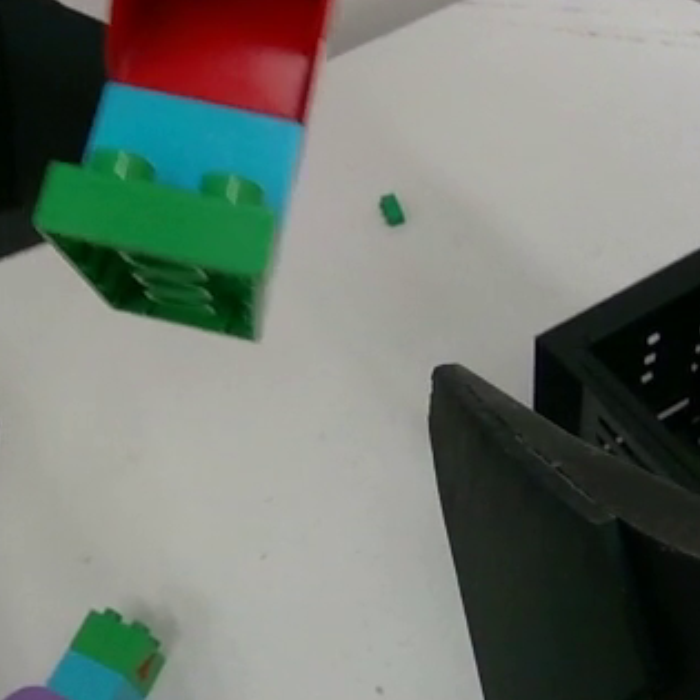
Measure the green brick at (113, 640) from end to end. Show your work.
True size ≈ 4.3 cm
Edges: (83, 622), (161, 670)
Size in pixels = √((161 - 83)² + (670 - 622)²) = 92 px
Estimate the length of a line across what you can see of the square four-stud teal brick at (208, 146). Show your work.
True size ≈ 3.2 cm
Edges: (97, 115), (296, 171)
Size in pixels = √((296 - 97)² + (171 - 115)²) = 207 px
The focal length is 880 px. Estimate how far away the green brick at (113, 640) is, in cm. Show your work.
Depth = focal length · true size / size in pixels = 880 · 4.3 / 92 = 41.1 cm
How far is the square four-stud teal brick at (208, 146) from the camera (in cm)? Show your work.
Depth = focal length · true size / size in pixels = 880 · 3.2 / 207 = 13.6 cm
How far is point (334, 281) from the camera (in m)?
0.564
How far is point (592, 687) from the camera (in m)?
0.082
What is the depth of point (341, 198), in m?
0.619
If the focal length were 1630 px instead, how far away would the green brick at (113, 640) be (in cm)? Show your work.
Depth = focal length · true size / size in pixels = 1630 · 4.3 / 92 = 76.2 cm
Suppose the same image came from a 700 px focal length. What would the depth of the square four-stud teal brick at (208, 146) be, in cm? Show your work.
Depth = focal length · true size / size in pixels = 700 · 3.2 / 207 = 10.8 cm
